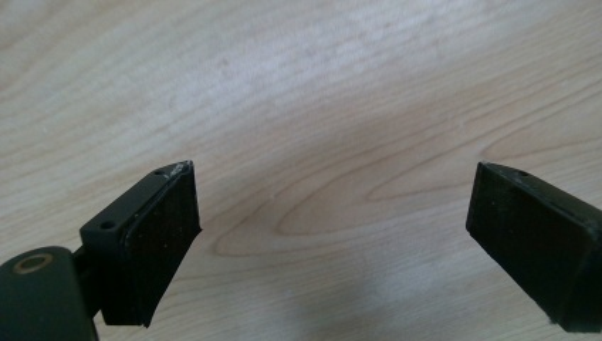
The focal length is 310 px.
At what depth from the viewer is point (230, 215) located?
4.94 inches

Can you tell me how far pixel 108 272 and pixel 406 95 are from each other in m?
0.111

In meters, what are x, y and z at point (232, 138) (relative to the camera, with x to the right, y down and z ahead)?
(-0.027, -0.013, 0.122)

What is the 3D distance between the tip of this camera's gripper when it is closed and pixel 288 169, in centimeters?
1.9

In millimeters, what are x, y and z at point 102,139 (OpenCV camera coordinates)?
(-80, -12, 124)

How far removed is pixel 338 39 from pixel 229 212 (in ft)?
0.265

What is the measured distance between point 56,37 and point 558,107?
19.9 cm

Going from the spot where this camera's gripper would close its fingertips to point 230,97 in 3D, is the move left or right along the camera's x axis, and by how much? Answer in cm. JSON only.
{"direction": "left", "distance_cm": 3.8}

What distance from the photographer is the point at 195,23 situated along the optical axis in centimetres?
11.8

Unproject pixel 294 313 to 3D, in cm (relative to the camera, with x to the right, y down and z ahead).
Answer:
(-0.3, 6.0, 13.0)

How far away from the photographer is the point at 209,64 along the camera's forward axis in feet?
0.393

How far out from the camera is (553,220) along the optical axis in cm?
6.7

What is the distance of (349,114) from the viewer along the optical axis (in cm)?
12.1

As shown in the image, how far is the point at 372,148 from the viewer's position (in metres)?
0.122

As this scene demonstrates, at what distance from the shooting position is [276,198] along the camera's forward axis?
0.125m

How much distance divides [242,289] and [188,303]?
2.4 cm

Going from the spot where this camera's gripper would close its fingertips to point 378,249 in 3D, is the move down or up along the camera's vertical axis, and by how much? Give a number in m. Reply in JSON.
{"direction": "down", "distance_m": 0.030}

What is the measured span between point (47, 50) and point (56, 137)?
0.034 m

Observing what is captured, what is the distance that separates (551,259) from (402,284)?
6.7 centimetres

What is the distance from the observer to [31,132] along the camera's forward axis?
0.124 meters

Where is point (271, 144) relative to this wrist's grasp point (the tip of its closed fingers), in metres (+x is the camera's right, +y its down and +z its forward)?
(-0.021, -0.012, 0.011)

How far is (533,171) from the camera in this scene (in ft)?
0.398
